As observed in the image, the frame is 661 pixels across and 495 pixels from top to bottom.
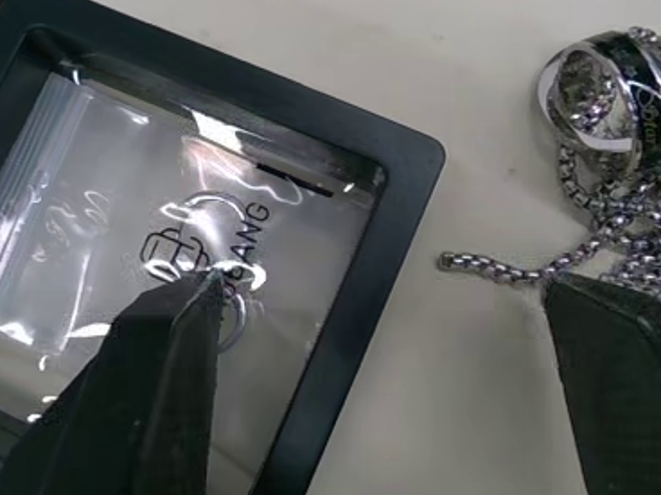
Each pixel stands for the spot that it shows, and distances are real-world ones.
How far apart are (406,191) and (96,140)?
1.99 inches

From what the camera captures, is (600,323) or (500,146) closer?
(600,323)

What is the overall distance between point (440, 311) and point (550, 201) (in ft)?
0.08

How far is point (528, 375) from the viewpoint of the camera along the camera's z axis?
110 mm

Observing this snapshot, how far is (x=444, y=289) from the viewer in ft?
0.37

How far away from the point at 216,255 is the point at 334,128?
27 mm

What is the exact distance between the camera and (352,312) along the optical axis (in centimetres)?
9.6

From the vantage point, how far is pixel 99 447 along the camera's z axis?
0.06m

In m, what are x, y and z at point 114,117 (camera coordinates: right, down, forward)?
(-0.034, -0.021, 0.112)

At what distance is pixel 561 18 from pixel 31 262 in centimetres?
9.6

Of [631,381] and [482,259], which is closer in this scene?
[631,381]

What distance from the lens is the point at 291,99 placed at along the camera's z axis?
10.0cm

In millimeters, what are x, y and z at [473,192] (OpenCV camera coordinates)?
(23, -9, 115)

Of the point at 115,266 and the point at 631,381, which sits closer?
the point at 631,381

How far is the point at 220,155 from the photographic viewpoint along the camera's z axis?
111mm

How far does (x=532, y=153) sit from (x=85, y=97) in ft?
0.24

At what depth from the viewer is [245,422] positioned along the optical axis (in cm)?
10.6

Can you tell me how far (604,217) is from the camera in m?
0.11

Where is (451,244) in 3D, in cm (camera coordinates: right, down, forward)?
(1.9, 0.0, 11.4)

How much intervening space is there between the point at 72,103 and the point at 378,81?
4.9 cm

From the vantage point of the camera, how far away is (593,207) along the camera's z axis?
11.1cm
